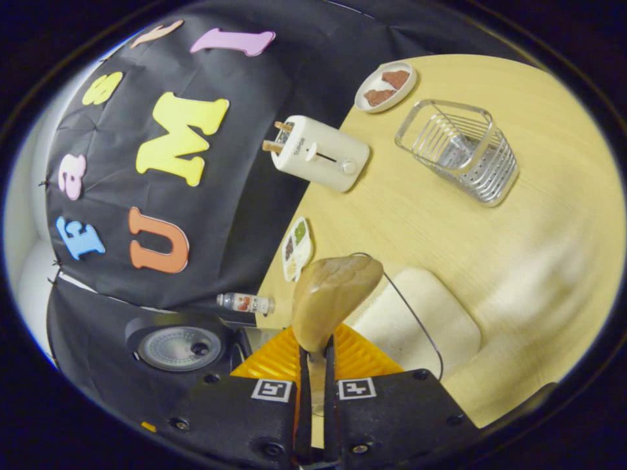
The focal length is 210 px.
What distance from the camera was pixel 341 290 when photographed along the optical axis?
0.273ft

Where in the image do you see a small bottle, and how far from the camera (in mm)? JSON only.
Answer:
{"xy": [245, 302], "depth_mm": 596}

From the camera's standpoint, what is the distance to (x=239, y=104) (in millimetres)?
533

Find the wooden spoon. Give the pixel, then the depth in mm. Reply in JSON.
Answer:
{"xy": [332, 299], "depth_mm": 85}

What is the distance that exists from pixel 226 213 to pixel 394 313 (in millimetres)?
680

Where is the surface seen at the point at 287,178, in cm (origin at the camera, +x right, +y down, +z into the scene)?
(-9.1, -22.7, 71.2)

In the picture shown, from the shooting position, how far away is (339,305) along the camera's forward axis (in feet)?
0.287

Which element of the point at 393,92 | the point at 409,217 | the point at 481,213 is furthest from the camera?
the point at 393,92

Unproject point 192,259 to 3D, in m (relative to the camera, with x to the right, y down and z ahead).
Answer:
(-0.509, 0.115, 0.774)

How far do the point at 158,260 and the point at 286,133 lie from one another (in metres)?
0.782

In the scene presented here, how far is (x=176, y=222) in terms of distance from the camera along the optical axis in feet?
2.265

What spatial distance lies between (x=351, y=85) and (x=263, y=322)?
1.068m

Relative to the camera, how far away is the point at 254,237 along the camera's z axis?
0.797 metres

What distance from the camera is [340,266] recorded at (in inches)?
3.47

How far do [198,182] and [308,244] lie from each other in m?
0.485

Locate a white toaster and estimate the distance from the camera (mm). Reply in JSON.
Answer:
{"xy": [319, 155], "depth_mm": 349}

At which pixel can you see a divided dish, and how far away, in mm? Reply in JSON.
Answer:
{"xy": [297, 241], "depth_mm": 587}

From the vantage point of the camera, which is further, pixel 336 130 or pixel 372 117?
pixel 372 117

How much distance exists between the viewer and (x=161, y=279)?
74.9 cm

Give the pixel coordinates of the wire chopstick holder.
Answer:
(459, 151)

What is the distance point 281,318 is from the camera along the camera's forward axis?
0.587 metres

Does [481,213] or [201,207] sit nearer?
[481,213]
